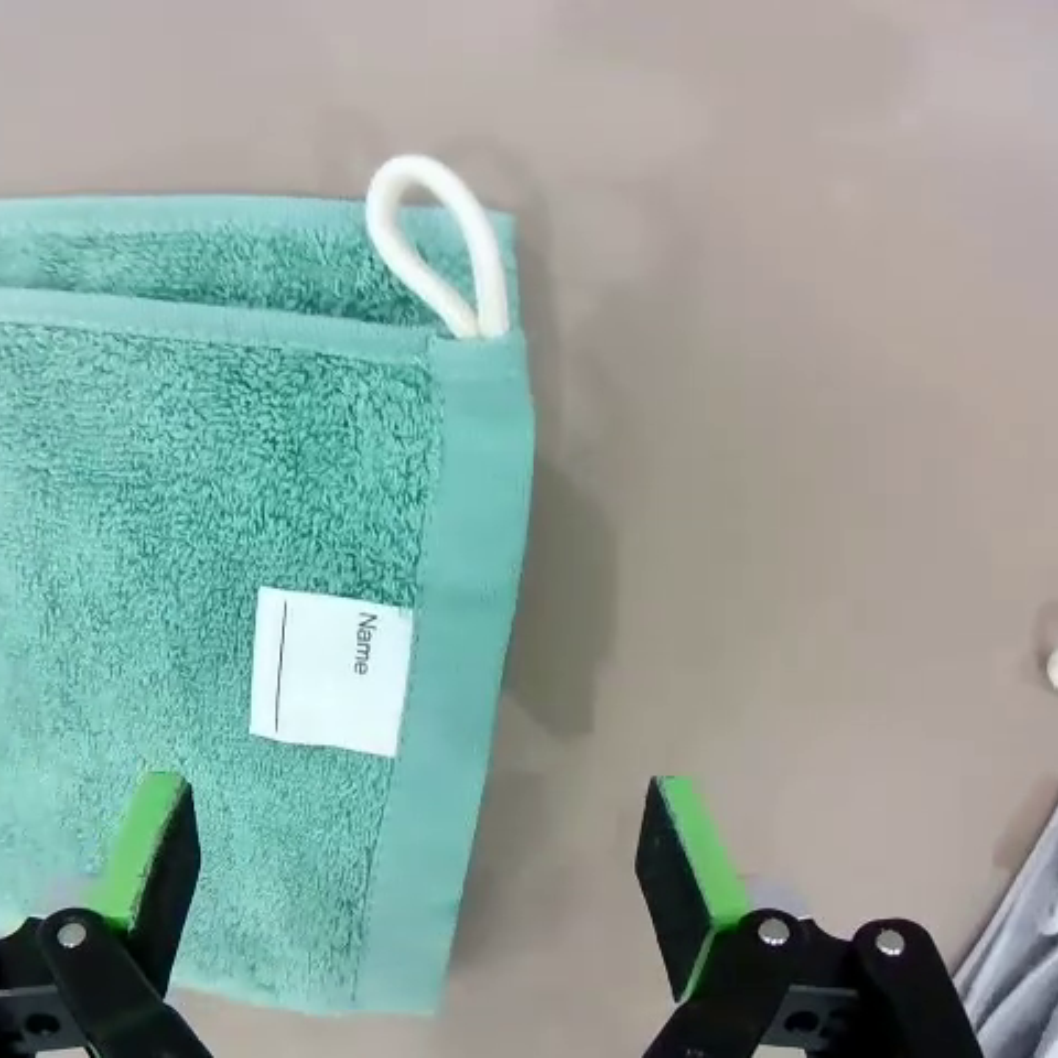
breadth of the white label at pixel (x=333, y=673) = 3 cm
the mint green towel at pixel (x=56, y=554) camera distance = 16 cm
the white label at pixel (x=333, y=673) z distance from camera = 16 cm
